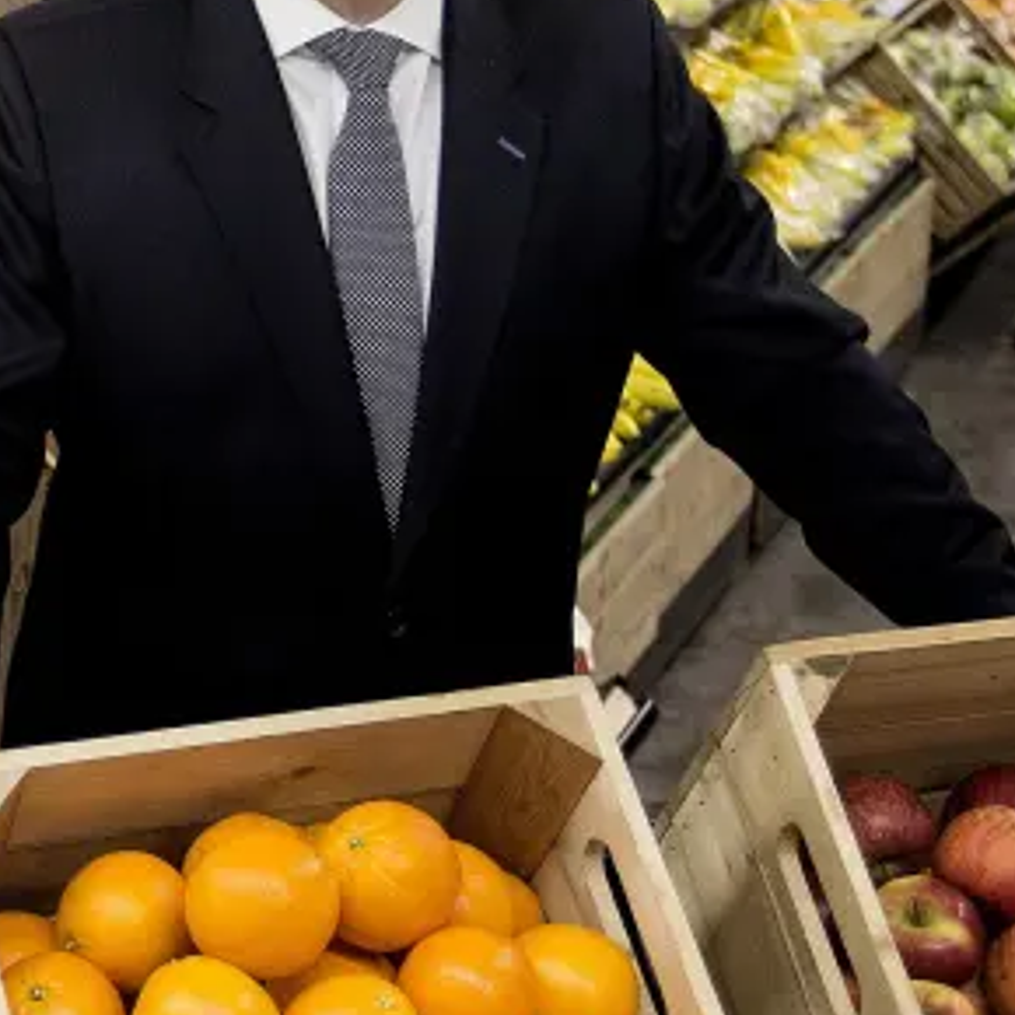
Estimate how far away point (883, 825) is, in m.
1.930
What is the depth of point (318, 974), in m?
1.672
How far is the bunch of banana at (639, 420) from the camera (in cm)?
512.9
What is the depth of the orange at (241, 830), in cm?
167.6
